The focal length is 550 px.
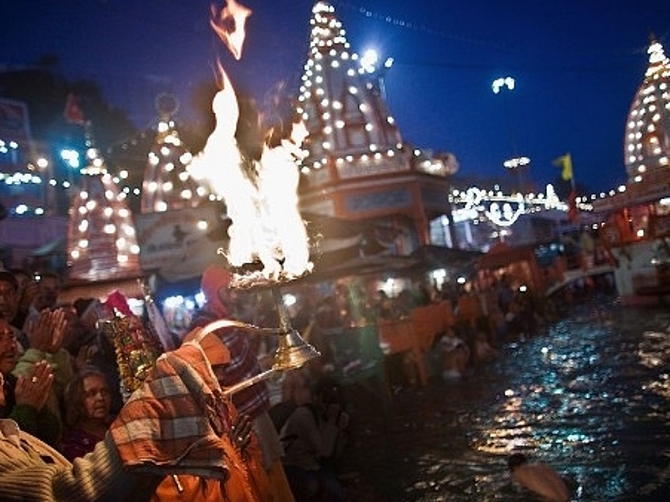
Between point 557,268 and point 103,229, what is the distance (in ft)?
85.9

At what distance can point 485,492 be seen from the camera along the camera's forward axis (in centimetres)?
641

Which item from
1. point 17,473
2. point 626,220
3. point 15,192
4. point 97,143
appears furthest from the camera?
point 97,143

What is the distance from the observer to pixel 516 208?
53.4 metres

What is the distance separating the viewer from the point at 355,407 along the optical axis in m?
11.3

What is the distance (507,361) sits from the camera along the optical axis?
606 inches

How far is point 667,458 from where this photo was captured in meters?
6.50

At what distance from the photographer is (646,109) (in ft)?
128

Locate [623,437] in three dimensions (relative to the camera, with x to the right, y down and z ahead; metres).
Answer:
(3.88, 2.51, 7.49)

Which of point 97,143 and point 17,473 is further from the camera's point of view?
point 97,143

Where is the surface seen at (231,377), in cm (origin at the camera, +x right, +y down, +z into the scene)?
(-85, 103, 450)

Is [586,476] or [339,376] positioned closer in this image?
[586,476]

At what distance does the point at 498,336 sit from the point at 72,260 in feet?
56.7

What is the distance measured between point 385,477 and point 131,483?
6.23 meters

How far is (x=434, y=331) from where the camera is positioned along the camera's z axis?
1525 cm

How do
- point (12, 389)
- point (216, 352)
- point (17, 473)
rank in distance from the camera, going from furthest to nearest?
point (12, 389) > point (216, 352) > point (17, 473)

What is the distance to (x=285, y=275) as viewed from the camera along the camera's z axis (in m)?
3.22

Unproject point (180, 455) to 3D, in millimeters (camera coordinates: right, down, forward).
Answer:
(-562, 743, 2010)

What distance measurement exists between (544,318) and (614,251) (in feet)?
14.7

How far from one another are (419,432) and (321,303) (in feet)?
29.8

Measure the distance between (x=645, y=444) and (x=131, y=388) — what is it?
6.57 metres

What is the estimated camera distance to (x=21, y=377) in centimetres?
309

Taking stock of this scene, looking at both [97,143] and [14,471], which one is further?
[97,143]
